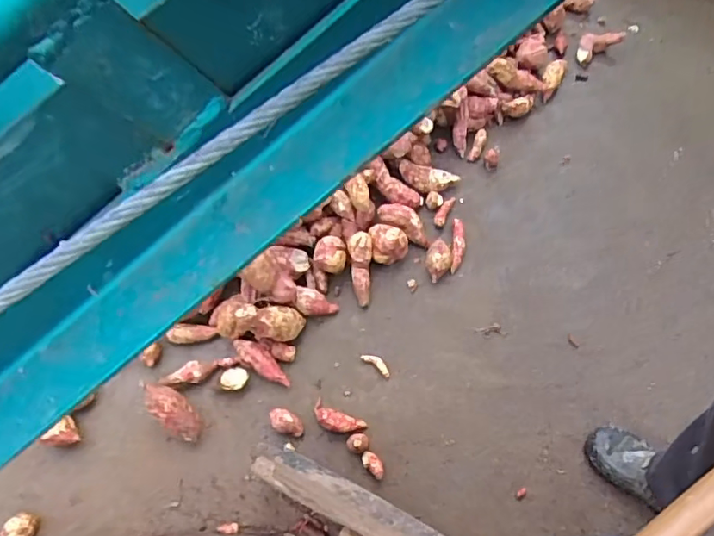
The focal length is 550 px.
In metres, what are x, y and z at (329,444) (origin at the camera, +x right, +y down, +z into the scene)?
(-0.056, 0.397, 1.231)

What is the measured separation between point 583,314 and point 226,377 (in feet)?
2.921

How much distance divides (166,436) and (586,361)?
0.985 m

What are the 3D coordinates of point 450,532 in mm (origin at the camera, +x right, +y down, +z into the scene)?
(203, 569, 1128)

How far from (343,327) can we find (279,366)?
179mm

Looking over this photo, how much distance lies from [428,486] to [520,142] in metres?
0.985

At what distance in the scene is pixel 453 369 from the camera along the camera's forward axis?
4.242 feet

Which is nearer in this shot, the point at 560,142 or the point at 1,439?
the point at 1,439

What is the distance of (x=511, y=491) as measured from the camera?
1150mm

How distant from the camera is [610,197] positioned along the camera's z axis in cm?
148.4

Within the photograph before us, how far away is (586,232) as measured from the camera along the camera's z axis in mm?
1482

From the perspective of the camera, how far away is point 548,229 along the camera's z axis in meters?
1.505

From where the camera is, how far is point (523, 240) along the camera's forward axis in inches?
58.34

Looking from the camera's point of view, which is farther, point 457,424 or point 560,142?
point 560,142

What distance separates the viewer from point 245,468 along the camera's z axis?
1253 millimetres

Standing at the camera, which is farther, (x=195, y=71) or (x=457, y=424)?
(x=457, y=424)

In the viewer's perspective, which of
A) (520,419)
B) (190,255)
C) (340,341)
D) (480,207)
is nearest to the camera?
(190,255)

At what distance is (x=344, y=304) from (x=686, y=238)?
975 millimetres

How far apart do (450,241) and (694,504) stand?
1.050 meters

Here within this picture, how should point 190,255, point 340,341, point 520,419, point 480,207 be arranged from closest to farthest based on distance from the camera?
point 190,255
point 520,419
point 340,341
point 480,207

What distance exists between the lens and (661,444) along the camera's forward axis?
3.715 ft

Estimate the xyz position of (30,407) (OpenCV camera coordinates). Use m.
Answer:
(-0.151, 0.067, 0.285)

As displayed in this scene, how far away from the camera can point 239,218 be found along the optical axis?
0.261 m
